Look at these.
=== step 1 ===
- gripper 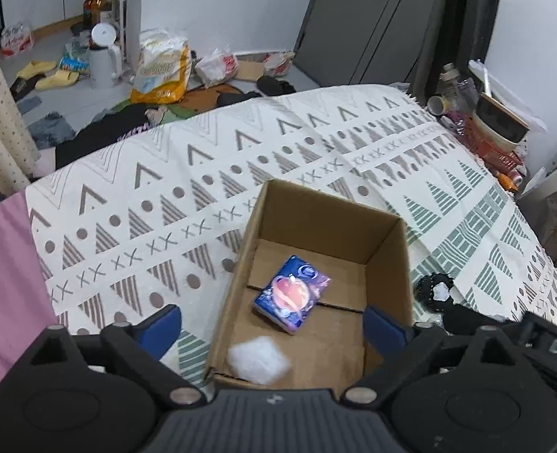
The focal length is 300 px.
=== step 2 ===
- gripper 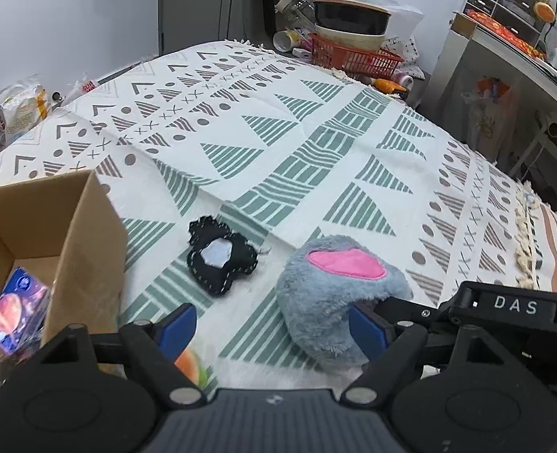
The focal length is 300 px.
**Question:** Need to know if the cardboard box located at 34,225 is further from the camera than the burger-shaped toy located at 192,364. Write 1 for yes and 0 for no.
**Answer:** 1

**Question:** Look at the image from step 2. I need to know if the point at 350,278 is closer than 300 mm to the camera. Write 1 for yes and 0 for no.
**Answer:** 1

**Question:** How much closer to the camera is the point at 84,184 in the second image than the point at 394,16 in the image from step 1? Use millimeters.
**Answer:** 833

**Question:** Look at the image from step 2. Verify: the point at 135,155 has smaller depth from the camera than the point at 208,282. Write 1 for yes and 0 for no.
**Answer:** 0

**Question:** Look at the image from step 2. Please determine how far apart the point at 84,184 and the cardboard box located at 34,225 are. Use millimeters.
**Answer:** 81

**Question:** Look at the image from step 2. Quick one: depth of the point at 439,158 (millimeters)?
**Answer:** 409

